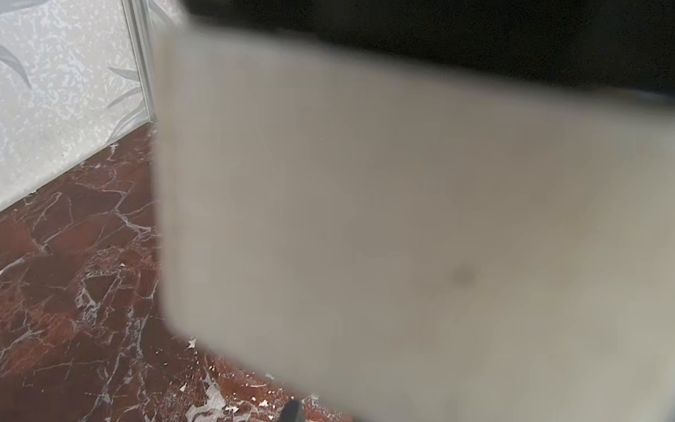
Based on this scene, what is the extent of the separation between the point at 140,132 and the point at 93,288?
0.40 metres

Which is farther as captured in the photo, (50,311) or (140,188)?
(140,188)

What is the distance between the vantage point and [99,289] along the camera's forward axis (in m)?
0.48

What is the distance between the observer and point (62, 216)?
570 millimetres

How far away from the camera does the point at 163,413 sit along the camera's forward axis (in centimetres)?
37.5

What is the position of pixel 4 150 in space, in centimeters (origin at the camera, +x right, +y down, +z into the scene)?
(-53.8, -9.1, 59.3)

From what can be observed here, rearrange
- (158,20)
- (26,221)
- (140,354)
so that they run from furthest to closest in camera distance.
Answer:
(158,20)
(26,221)
(140,354)

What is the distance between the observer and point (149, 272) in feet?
1.66

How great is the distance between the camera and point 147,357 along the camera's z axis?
1.367 ft

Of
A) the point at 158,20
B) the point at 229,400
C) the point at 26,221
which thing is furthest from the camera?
the point at 158,20

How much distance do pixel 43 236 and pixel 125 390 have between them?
292mm

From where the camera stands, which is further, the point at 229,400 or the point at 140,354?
the point at 140,354

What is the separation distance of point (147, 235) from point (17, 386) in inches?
8.95

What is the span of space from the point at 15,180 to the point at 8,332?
12.07 inches

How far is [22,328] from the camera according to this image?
0.43 metres

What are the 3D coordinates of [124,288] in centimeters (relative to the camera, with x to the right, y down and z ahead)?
(-27.6, 9.3, 48.2)

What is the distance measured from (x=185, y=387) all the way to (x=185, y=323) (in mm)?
401

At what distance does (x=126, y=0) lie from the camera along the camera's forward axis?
72.7 centimetres

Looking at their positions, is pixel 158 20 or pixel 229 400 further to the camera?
pixel 158 20

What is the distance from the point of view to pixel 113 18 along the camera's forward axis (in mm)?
719

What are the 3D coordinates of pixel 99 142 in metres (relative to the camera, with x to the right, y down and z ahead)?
(-0.476, -0.128, 0.737)

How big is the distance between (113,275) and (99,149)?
344mm

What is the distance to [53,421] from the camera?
1.181 ft
